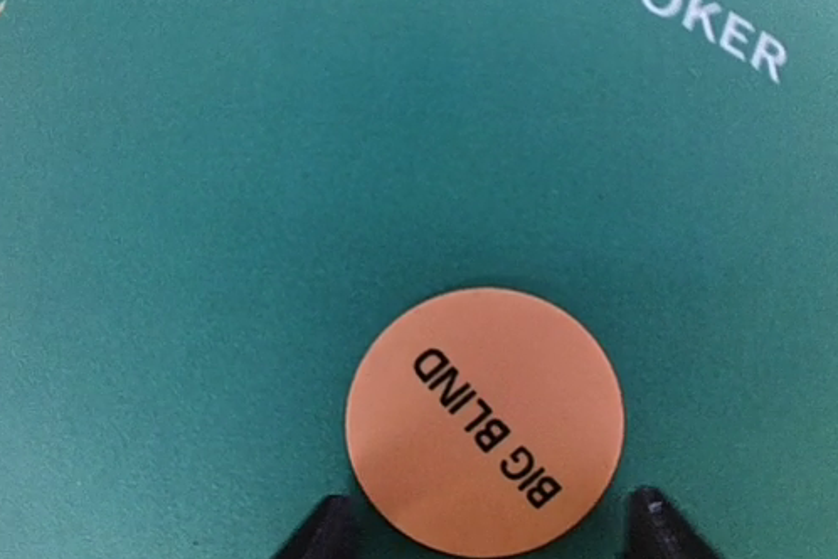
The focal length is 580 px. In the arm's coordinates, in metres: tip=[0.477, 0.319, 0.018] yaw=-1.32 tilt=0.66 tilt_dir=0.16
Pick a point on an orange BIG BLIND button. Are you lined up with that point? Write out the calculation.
Orange BIG BLIND button: at (487, 401)
Where the gripper would land if lowered vertically: (492, 520)
Gap right in the image ≈ -0.001 m
Gap up in the image ≈ 0.022 m
Image right, in the arm's axes = (cos(yaw), sin(yaw)) = (cos(-1.32), sin(-1.32)) = (0.248, -0.969)
Image up, in the arm's axes = (-sin(yaw), cos(yaw)) = (0.969, 0.248)
Move = gap right * image right + gap up * image up = -0.001 * (0.248, -0.969) + 0.022 * (0.969, 0.248) = (0.021, 0.006) m
Goal = tip + move = (0.477, 0.319) + (0.021, 0.006) = (0.498, 0.325) m
Length of the move = sqrt(0.021^2 + 0.006^2) = 0.022 m
Lined up (within 0.02 m)? 0.022 >= 0.02, so no
